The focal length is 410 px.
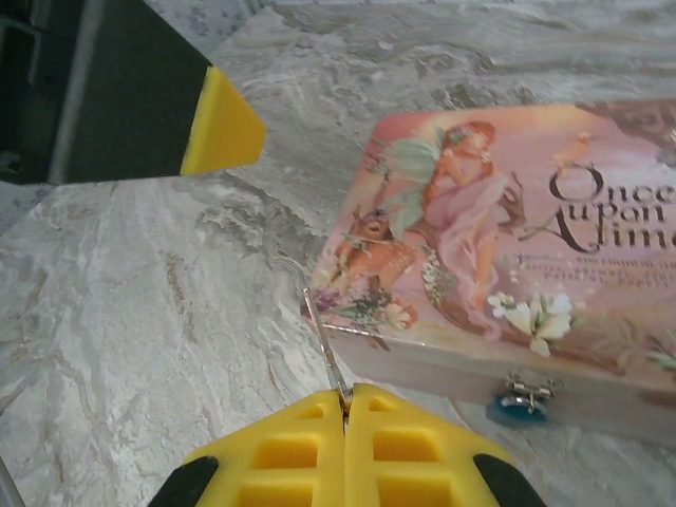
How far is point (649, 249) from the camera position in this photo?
0.189 m

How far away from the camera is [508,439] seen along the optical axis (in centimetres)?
23.7

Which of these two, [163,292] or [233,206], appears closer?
[163,292]

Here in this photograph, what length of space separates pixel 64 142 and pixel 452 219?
18.7 cm

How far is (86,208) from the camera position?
0.538m

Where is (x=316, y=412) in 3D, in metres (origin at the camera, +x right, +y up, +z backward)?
(-0.005, -0.031, -0.081)

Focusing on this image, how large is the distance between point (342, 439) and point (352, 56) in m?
0.568

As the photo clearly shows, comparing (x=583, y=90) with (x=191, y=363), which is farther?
(x=583, y=90)

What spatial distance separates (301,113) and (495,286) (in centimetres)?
38.1

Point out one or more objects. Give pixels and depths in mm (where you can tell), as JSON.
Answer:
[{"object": "pink illustrated tin", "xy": [527, 254], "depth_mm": 208}, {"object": "key", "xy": [322, 335]}, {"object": "padlock", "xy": [517, 407], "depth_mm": 202}]

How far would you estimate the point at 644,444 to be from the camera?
8.51 inches

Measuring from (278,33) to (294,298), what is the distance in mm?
521

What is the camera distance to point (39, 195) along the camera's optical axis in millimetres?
624

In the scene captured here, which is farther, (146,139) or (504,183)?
(504,183)

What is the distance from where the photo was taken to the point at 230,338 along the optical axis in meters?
0.341

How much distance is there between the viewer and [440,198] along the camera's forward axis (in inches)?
9.69

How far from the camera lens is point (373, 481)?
0.058 metres

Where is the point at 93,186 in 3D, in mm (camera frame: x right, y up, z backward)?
(-341, 94, -567)
